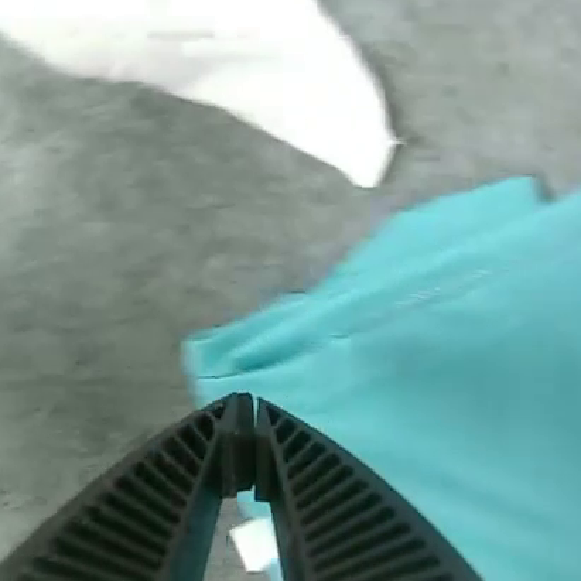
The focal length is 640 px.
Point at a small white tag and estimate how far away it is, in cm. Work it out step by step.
Position in the image: (252, 536)
Edges: (247, 522), (267, 566)
Apparent span = sqrt((267 - 247)^2 + (566 - 522)^2) = 48 px
Real span ≈ 1.6 cm
Distance = focal length * real span / apparent span = 640 * 1.6 / 48 = 21.3 cm
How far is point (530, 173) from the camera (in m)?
0.207
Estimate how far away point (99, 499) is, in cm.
9.7
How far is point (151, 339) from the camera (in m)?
0.210
